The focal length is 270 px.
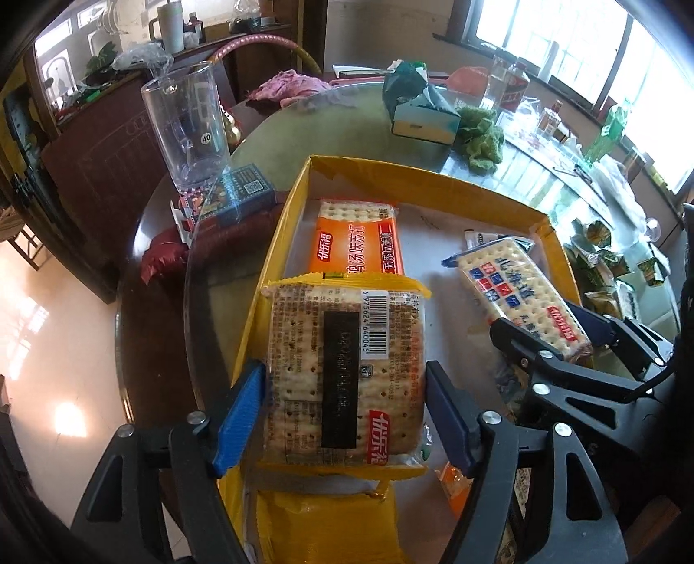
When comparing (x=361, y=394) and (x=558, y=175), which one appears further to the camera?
(x=558, y=175)

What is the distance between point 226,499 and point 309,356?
0.08 m

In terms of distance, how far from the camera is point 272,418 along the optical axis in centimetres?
10.1

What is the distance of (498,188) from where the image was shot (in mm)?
278

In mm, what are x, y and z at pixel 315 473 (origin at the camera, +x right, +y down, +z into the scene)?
(-13, 81, 102)

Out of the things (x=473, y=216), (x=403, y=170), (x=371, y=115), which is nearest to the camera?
(x=403, y=170)

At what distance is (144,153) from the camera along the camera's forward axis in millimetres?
681

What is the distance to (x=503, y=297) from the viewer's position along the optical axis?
0.15 meters

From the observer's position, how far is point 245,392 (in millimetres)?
89

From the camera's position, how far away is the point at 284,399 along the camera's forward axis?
0.337 feet

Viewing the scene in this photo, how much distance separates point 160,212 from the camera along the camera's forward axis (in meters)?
0.25

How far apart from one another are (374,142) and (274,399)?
30.1 centimetres

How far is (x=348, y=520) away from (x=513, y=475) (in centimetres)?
8.8

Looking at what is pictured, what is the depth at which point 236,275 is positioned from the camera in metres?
0.21

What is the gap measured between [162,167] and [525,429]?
3.876 feet

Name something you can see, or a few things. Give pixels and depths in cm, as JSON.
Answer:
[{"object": "orange cracker pack", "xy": [354, 243], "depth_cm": 16.4}, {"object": "yellow box", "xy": [417, 185], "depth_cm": 20.0}, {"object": "blue-and-red cracker pack", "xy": [521, 295], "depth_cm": 14.7}, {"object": "yellow-edged cracker pack", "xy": [347, 369], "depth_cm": 10.7}]

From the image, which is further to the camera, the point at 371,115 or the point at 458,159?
the point at 371,115

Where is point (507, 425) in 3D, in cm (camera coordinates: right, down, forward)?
(5.2, 4.2, 6.6)
